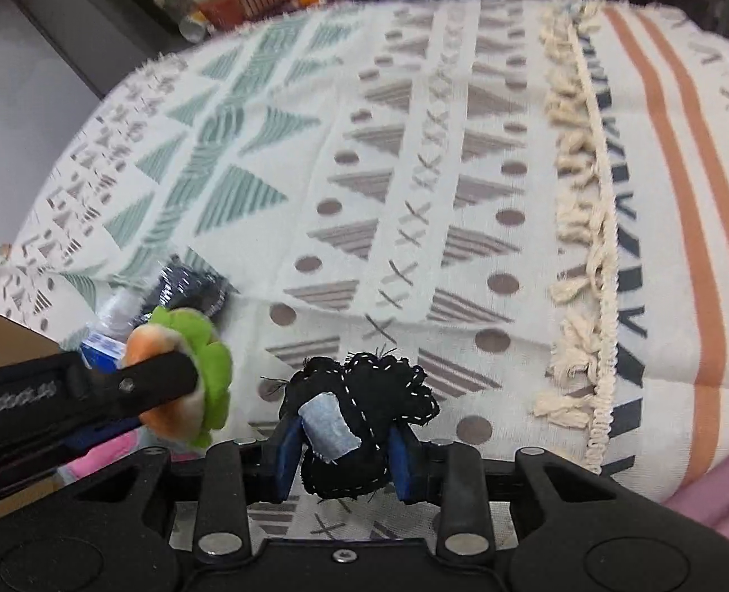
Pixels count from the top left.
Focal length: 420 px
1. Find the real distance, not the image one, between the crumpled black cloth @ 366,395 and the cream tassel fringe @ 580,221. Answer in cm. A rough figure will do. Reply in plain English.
distance from the crumpled black cloth @ 366,395 to the cream tassel fringe @ 580,221 is roughly 17 centimeters
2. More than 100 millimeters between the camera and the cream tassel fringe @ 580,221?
yes
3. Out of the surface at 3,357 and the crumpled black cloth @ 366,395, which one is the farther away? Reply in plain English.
Comparing the surface at 3,357 with the crumpled black cloth @ 366,395, the object at greater depth is the surface at 3,357.
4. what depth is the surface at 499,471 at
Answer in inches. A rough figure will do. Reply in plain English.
Looking through the camera, the surface at 499,471 is about 3 inches away.
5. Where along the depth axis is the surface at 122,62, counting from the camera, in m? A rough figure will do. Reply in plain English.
The distance between the lens and the surface at 122,62 is 1.17 meters.
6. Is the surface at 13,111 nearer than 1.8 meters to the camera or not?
yes
